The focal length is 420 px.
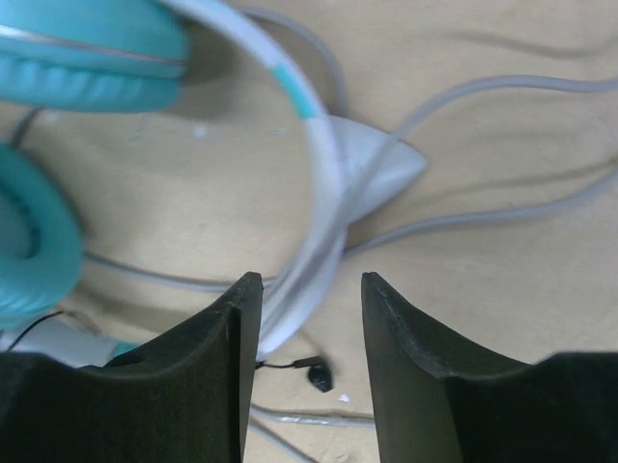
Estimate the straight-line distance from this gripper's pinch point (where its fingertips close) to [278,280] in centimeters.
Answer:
6.1

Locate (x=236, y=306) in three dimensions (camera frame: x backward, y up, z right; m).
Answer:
(-0.108, -0.019, -0.019)

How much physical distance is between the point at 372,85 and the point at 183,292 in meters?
0.142

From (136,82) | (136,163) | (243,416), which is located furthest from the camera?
(136,163)

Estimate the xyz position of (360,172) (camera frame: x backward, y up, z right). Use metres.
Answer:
(-0.174, 0.025, 0.021)

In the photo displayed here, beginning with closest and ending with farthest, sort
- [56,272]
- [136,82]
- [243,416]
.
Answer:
1. [243,416]
2. [136,82]
3. [56,272]

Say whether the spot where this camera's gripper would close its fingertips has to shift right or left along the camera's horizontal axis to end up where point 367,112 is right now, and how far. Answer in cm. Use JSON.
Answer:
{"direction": "right", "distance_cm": 2.6}

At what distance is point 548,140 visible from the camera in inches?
7.56

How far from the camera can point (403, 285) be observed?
218 mm

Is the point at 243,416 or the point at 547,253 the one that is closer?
the point at 243,416

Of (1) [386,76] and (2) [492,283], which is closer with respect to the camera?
(1) [386,76]

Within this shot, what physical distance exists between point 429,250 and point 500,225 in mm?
37

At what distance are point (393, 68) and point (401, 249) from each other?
86 mm

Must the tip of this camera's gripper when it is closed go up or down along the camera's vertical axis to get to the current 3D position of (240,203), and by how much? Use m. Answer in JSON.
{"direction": "up", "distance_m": 0.032}

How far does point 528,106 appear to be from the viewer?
0.188 m

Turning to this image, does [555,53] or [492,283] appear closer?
[555,53]

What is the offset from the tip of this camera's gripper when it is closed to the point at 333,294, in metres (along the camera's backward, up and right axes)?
(-0.072, -0.016, 0.012)

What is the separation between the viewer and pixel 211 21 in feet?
0.467

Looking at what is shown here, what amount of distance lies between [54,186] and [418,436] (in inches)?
8.36

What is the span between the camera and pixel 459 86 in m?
0.188

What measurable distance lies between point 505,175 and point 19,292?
0.700 ft

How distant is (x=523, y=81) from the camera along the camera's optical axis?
18.5cm

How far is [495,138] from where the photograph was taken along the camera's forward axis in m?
0.193

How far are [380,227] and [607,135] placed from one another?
0.367 ft

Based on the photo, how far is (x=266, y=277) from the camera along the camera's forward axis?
220mm

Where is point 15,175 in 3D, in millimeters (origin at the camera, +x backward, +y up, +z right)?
(-189, 25, -132)

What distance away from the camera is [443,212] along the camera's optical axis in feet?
0.673
